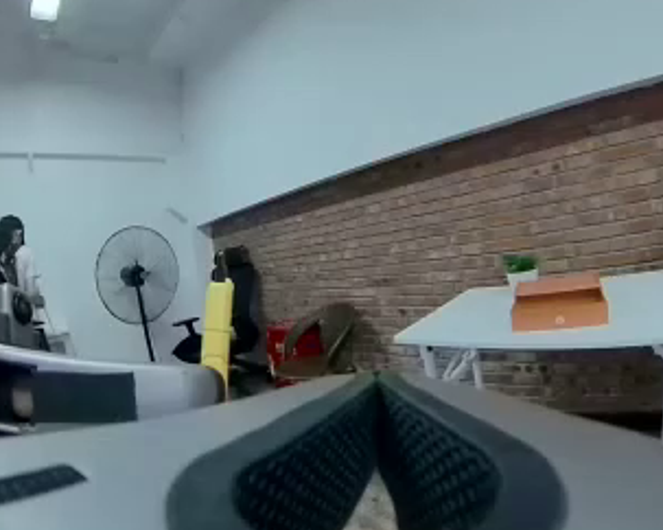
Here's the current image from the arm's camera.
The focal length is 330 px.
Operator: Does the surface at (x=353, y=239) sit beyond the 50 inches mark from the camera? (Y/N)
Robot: Y
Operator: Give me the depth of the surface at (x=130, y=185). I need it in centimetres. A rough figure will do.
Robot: Somewhere near 296 centimetres.
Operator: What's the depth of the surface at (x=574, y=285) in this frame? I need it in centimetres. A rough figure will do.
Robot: It's about 78 centimetres away.
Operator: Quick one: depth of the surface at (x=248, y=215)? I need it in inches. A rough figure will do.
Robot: It's 111 inches away.
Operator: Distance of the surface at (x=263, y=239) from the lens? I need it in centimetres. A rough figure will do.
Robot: Maybe 270 centimetres.
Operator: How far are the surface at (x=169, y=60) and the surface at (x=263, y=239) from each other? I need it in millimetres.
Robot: About 2338 millimetres.
